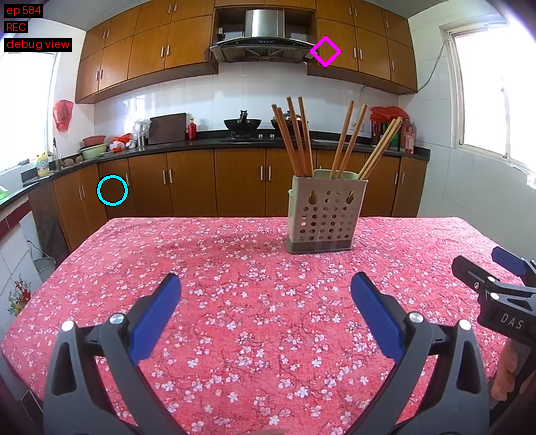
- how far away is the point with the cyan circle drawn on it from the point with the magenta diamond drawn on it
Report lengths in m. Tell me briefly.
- Roughly 2.199 m.
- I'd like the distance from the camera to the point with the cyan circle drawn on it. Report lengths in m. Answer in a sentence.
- That's 1.441 m.
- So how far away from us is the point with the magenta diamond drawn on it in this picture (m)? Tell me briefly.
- 1.258 m.
